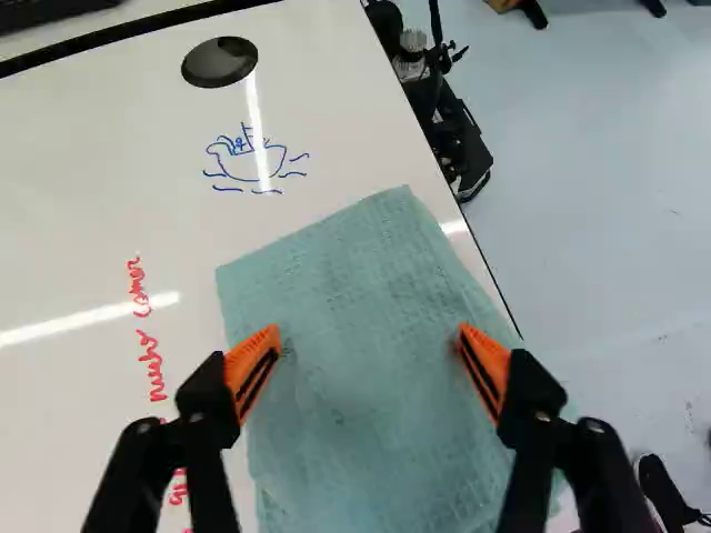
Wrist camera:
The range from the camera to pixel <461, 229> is 0.231m.
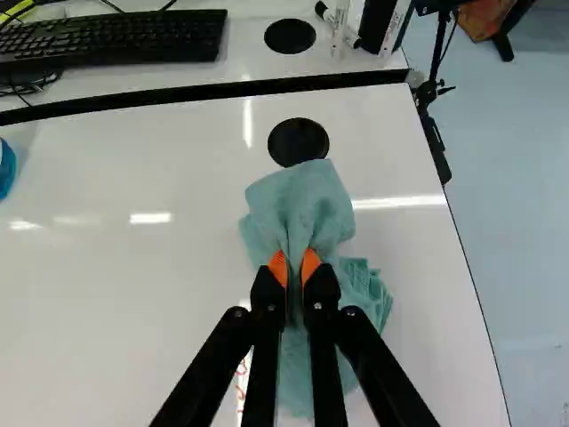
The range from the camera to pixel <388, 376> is 0.089m.
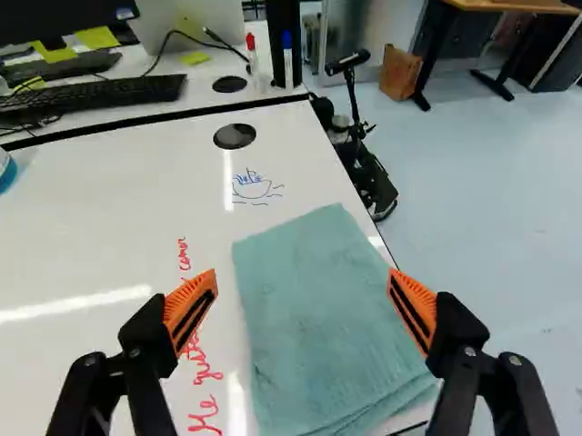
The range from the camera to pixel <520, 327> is 0.932m.
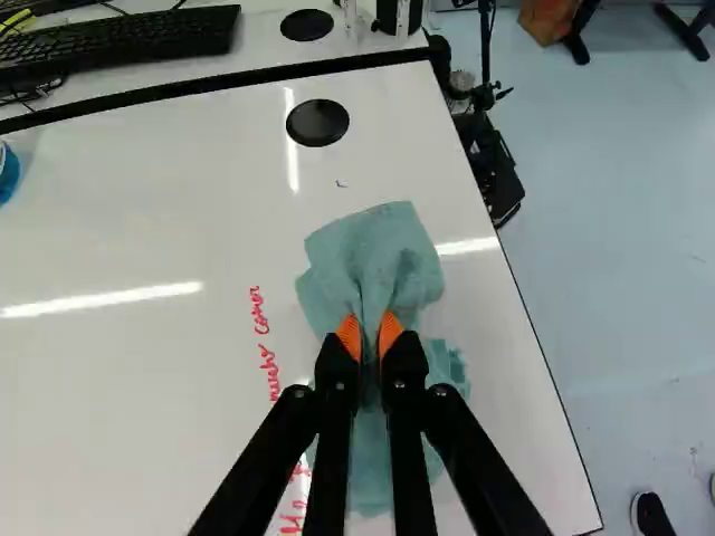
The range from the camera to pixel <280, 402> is 0.120m.
